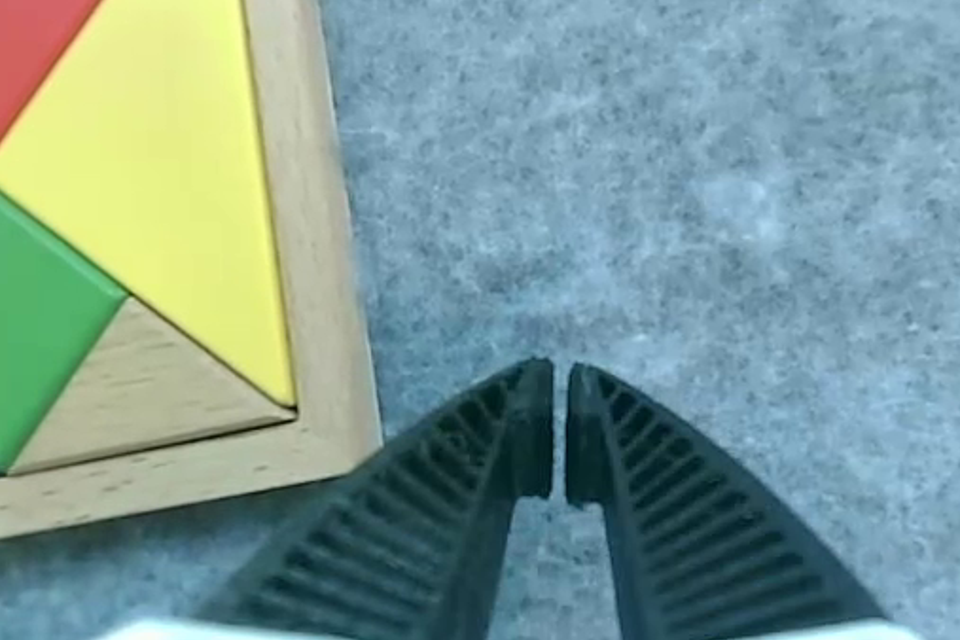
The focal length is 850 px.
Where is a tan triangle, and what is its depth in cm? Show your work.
Position in the image: (139, 394)
Opposite edges: (125, 302), (154, 445)
Apparent size = √((154 - 125)² + (445 - 302)²) = 146 px
Actual size ≈ 2.3 cm
Distance = focal length · actual size / apparent size = 850 · 2.3 / 146 = 13.4 cm
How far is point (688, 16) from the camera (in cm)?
14.5
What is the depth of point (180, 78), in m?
0.142
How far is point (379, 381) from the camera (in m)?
0.143
